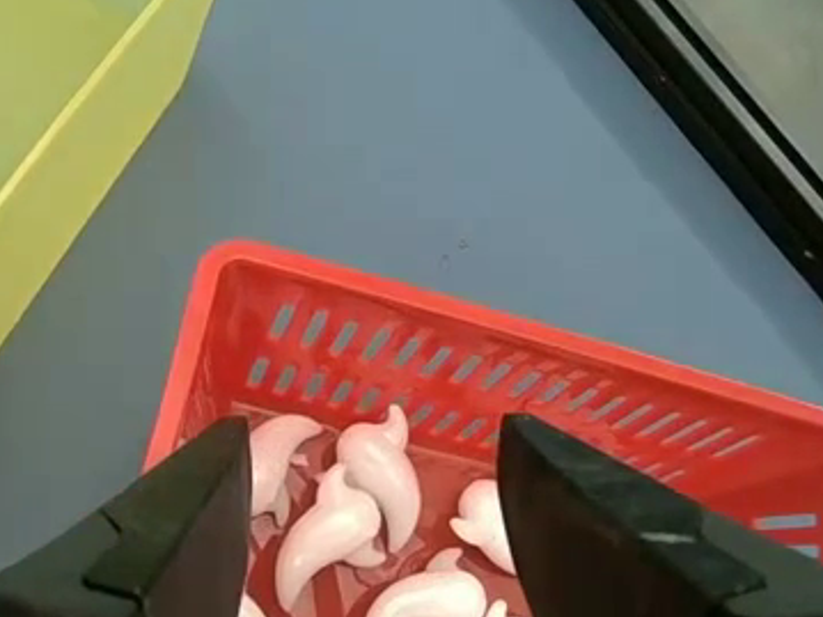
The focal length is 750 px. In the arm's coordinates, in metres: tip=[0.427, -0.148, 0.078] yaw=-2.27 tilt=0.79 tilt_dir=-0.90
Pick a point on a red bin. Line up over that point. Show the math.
Red bin: at (537, 395)
Going straight down, the gripper lands at: (291, 538)
Offset right in the image: about 0.051 m
Offset up in the image: about 0.029 m
Image right, in the arm's axes = (cos(yaw), sin(yaw)) = (cos(-2.27), sin(-2.27)) = (-0.644, -0.765)
Image up, in the arm's axes = (-sin(yaw), cos(yaw)) = (0.765, -0.644)
Move = offset right * image right + offset up * image up = 0.051 * (-0.644, -0.765) + 0.029 * (0.765, -0.644) = (-0.011, -0.058) m
Target = tip + move = (0.427, -0.148) + (-0.011, -0.058) = (0.416, -0.206) m
Distance to move = sqrt((-0.011)^2 + (-0.058)^2) = 0.059 m
Already lined up (within 0.02 m)? 0.059 >= 0.02, so no
